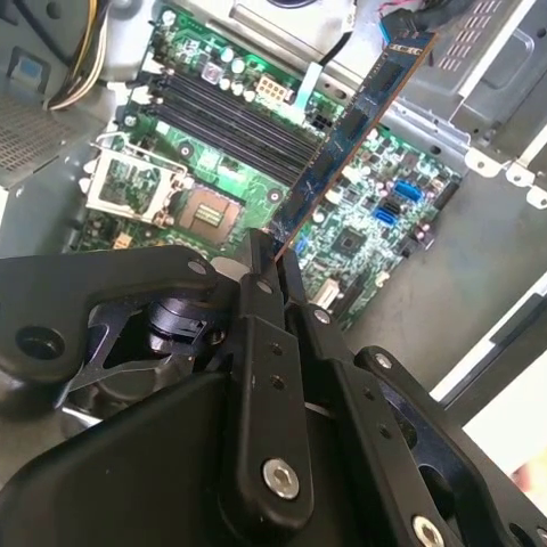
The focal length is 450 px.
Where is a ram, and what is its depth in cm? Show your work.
Location: (357, 123)
Edges: (274, 235), (418, 34)
Size in pixels = √((418 − 274)² + (235 − 34)²) = 247 px
Actual size ≈ 7.6 cm
Depth = focal length × actual size ÷ size in pixels = 450 × 7.6 ÷ 247 = 13.8 cm
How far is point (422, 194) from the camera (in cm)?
34.4
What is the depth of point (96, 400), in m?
0.284
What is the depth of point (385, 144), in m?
0.327
